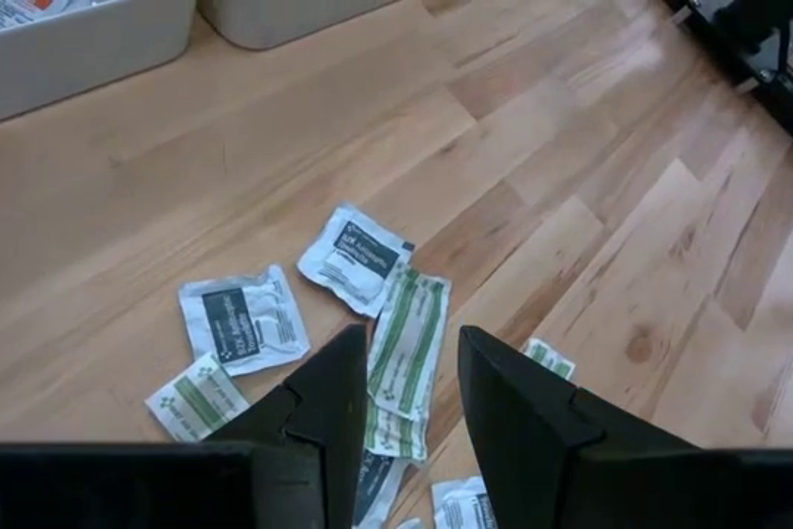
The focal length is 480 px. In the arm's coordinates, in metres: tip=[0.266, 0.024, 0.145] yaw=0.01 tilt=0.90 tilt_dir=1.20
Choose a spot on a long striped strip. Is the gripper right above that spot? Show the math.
Long striped strip: at (419, 359)
Spot straight below the gripper: (267, 430)
Gap right in the image ~ 0.078 m
Gap up in the image ~ 0.040 m
Image right, in the arm's axes = (cos(yaw), sin(yaw)) = (cos(0.01), sin(0.01)) = (1.000, 0.010)
Image up, in the arm's axes = (-sin(yaw), cos(yaw)) = (-0.010, 1.000)
Move = gap right * image right + gap up * image up = 0.078 * (1.000, 0.010) + 0.040 * (-0.010, 1.000) = (0.078, 0.041) m
New position = tip + move = (0.266, 0.024) + (0.078, 0.041) = (0.344, 0.065) m
Length of the move = sqrt(0.078**2 + 0.041**2) = 0.088 m
Lined up (within 0.02 m)? 0.088 >= 0.02, so no
